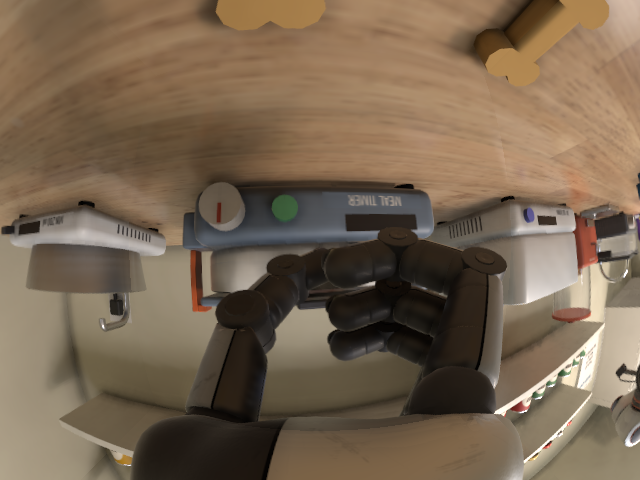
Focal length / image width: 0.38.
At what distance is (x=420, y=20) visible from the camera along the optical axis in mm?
49

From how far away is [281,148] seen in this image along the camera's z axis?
13.4 centimetres

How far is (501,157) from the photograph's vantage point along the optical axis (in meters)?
0.14

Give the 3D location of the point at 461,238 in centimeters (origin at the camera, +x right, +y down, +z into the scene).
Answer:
(21.3, -0.2, 32.4)

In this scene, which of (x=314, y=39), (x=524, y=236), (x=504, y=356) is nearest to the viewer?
(x=314, y=39)

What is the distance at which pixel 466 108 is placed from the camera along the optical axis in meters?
0.09

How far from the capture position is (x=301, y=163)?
0.515ft

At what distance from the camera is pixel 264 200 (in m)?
0.17

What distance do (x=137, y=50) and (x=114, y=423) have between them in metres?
0.67

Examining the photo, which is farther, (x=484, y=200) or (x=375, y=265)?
(x=484, y=200)

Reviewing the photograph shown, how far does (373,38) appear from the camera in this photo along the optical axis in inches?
2.33

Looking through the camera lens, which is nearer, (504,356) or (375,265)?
(375,265)

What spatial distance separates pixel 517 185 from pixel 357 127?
0.21 meters

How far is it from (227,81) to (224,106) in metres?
0.02

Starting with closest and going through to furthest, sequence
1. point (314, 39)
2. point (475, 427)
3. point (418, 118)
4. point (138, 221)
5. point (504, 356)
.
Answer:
point (475, 427), point (314, 39), point (418, 118), point (138, 221), point (504, 356)

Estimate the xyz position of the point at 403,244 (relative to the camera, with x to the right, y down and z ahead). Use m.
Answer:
(0.030, 0.002, 0.083)

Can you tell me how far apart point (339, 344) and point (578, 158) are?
0.807ft

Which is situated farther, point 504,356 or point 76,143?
point 504,356

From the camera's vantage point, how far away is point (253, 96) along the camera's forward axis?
0.09 m

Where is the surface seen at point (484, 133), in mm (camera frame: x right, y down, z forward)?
(98, -64, 112)

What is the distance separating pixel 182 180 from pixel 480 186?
274mm

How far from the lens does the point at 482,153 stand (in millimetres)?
138

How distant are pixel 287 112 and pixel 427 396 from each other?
115mm
